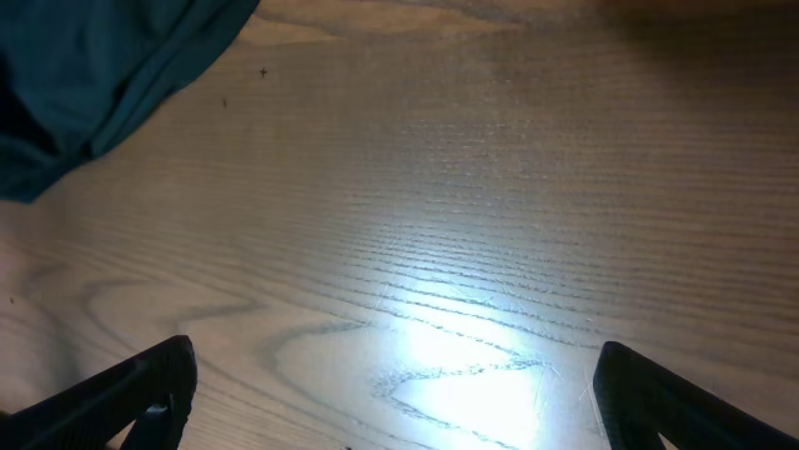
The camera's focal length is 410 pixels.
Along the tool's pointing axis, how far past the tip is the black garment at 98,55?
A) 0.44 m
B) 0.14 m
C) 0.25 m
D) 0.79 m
C)
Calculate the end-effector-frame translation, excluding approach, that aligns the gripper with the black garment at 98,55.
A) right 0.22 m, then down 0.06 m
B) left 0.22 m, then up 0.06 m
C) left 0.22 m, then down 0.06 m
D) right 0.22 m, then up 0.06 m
B)
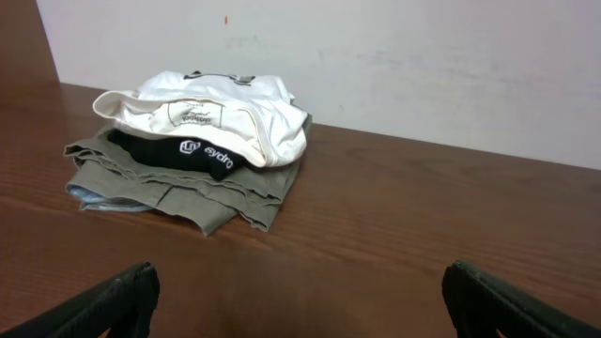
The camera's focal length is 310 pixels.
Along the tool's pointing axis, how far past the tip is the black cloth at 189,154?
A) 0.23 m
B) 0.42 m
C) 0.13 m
A)
